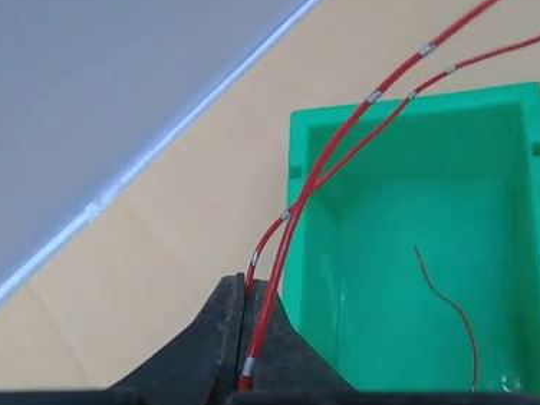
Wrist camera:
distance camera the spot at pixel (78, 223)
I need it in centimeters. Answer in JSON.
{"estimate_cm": 41.1}
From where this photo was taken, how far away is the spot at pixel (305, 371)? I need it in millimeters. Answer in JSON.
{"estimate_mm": 83}
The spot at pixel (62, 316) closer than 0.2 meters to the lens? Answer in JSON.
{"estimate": false}
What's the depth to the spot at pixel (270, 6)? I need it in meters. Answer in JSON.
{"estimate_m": 0.405}
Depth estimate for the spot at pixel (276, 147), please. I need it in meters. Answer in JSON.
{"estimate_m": 0.381}
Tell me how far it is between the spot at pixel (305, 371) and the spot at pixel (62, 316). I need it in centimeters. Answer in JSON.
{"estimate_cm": 34.1}
